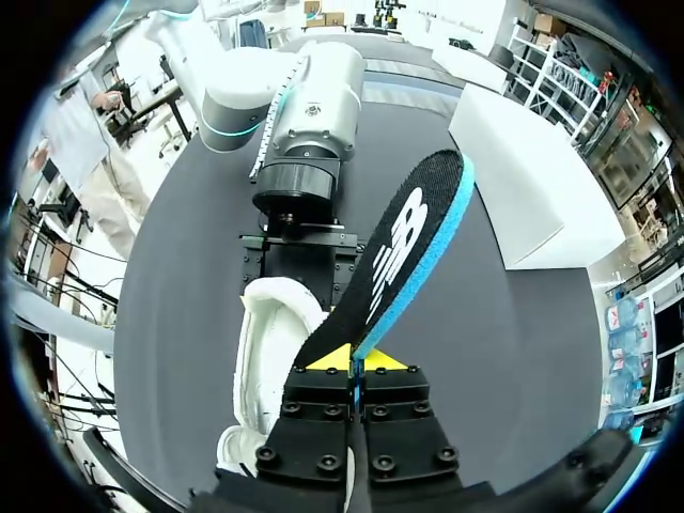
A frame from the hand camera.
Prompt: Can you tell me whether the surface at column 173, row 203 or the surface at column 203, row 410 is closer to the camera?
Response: surface at column 203, row 410

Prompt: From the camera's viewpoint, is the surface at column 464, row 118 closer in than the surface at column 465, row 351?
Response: Nope

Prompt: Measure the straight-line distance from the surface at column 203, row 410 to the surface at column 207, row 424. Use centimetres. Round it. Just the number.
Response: 2

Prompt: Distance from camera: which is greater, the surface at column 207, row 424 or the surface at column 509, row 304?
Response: surface at column 509, row 304

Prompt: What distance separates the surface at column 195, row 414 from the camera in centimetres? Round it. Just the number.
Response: 18

